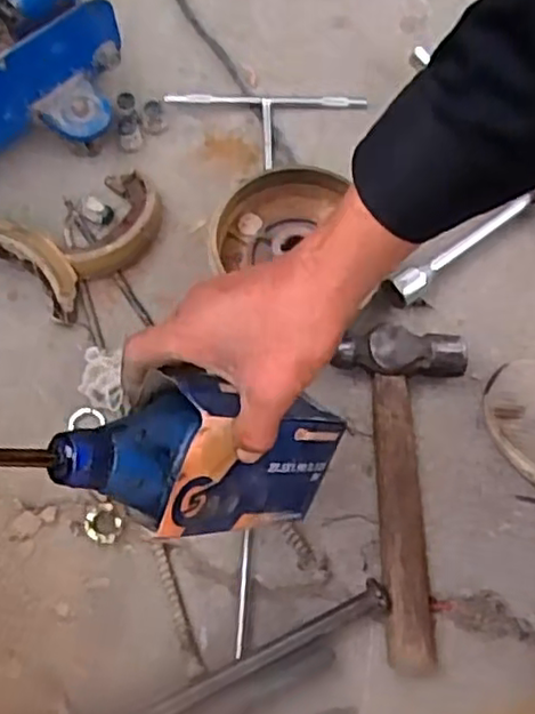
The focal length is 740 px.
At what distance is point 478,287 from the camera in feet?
2.13

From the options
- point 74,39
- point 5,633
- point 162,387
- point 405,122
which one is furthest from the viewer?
point 74,39

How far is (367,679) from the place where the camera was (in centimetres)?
52.8

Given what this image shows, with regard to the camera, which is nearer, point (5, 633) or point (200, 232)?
point (5, 633)

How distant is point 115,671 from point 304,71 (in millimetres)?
548

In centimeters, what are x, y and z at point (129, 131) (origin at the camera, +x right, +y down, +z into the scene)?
(-12.4, -20.3, 66.0)

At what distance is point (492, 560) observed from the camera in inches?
22.30

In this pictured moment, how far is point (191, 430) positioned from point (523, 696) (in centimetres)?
32.7

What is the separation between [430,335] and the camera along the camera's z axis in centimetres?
59.8

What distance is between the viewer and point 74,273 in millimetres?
611

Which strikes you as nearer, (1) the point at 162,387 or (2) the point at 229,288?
(2) the point at 229,288

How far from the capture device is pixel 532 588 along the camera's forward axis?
0.56 meters

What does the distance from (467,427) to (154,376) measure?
29.0 cm

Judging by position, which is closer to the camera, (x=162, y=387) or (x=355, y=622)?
(x=162, y=387)

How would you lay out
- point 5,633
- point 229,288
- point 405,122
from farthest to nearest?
point 5,633
point 229,288
point 405,122

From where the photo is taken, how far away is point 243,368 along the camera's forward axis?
1.250ft

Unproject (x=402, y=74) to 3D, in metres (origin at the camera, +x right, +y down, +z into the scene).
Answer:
(0.133, -0.278, 0.717)

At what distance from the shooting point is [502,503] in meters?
0.58

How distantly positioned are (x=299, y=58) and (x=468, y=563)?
48.8 cm

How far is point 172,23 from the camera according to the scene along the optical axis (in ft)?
2.41

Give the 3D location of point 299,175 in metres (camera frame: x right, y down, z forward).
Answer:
(0.027, -0.152, 0.610)

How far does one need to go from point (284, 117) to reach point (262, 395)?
15.84 inches

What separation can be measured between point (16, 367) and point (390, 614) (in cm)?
34.8
